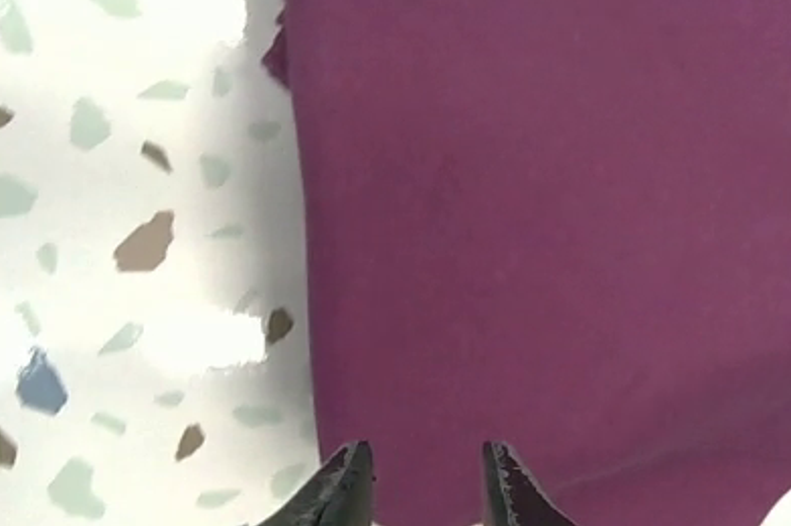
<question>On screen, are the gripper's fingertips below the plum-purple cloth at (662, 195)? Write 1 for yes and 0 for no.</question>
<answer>1</answer>
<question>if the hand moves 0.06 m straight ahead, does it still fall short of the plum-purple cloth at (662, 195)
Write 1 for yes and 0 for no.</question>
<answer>1</answer>
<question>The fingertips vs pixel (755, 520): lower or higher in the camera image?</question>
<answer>higher</answer>
